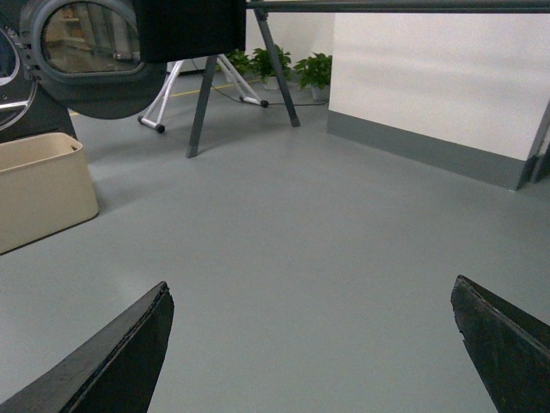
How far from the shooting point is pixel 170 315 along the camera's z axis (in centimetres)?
10.0

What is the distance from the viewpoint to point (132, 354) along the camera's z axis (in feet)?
0.252

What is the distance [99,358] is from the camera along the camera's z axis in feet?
0.224

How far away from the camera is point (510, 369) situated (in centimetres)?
7.8

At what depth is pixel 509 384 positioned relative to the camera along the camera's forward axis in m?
0.078
